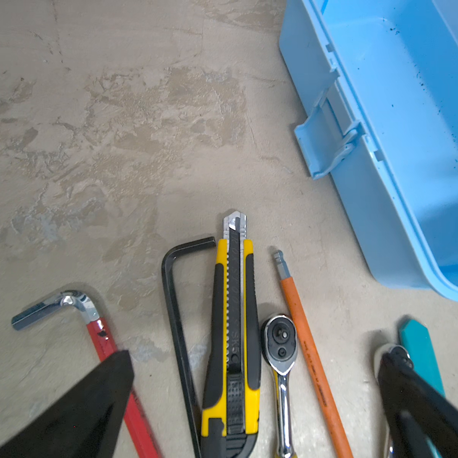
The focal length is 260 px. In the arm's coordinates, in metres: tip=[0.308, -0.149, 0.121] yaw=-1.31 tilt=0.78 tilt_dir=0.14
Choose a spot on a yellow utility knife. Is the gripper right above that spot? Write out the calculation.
Yellow utility knife: pixel (232, 337)
Spot straight below the gripper: (236, 340)
Gap right in the picture ≈ -0.004 m
Gap up in the picture ≈ 0.002 m
Picture right, in the arm's axes = (cos(yaw), sin(yaw)) = (cos(-1.31), sin(-1.31)) = (0.258, -0.966)
Picture up, in the arm's axes = (-sin(yaw), cos(yaw)) = (0.966, 0.258)
Move = gap right * picture right + gap up * picture up = -0.004 * (0.258, -0.966) + 0.002 * (0.966, 0.258) = (0.001, 0.004) m
New position = tip + move = (0.308, -0.149) + (0.001, 0.004) = (0.309, -0.145) m
Length of the move = sqrt(0.001^2 + 0.004^2) = 0.004 m
Lined up (within 0.02 m)? 0.004 < 0.02, so yes
